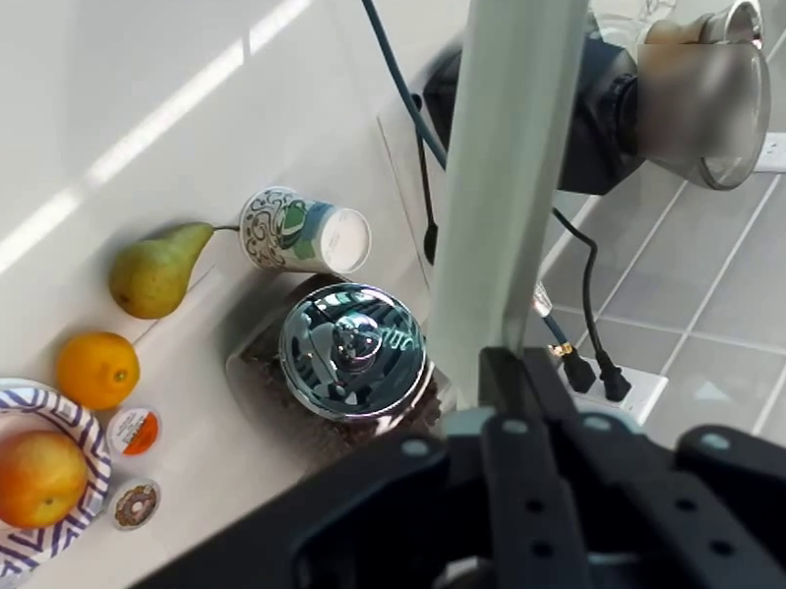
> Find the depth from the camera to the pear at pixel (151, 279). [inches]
About 23.7 inches from the camera.
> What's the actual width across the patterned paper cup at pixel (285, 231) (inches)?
That'd be about 2.7 inches.
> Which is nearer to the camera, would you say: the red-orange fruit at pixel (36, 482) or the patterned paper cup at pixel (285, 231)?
Should be the red-orange fruit.
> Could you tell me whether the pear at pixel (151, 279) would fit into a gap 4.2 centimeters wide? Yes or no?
No
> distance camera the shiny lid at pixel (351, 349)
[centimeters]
It's 62.3 centimeters away.
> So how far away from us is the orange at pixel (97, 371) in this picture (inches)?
I'd say 23.2 inches.
